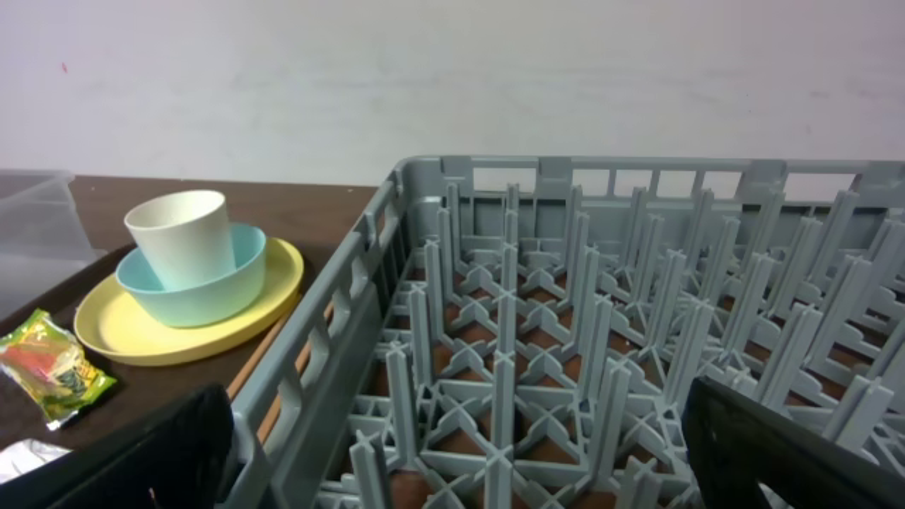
To line up with the yellow plate at pixel (118, 330), the gripper should sidestep left.
The correct sideways move for the gripper to avoid the snack wrapper at pixel (45, 362) is to the right.
In image terms, to be aligned with the gripper, the brown tray at pixel (149, 388) must travel to the right.
